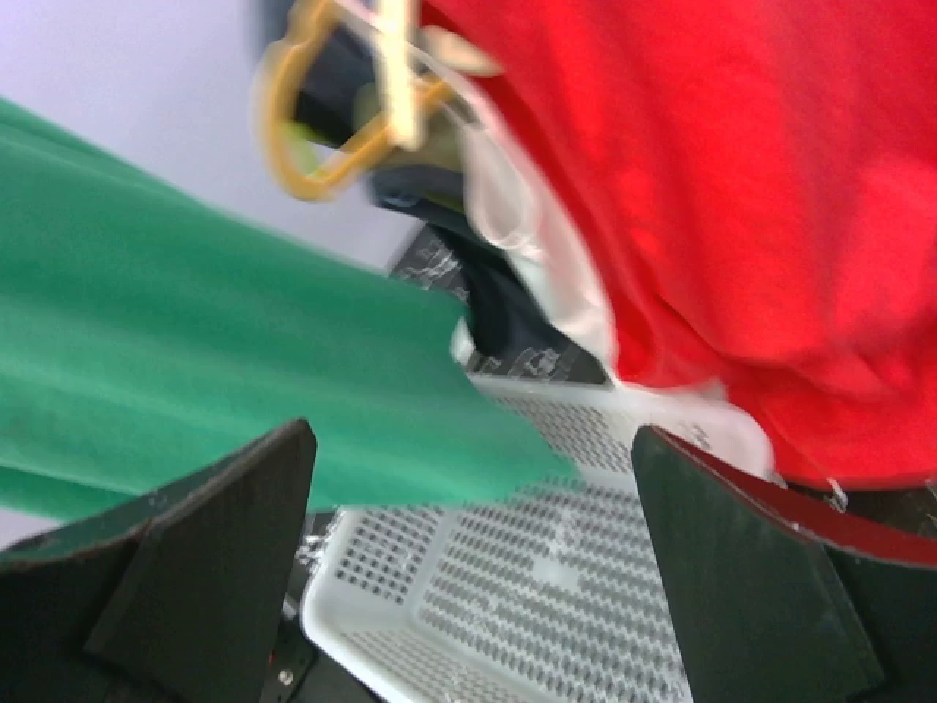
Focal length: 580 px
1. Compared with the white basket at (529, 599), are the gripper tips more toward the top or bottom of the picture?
top
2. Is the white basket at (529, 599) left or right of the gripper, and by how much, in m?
0.050m to the right
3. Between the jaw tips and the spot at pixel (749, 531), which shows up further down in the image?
the spot at pixel (749, 531)
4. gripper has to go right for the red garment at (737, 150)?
yes
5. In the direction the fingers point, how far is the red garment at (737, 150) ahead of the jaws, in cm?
16.3cm
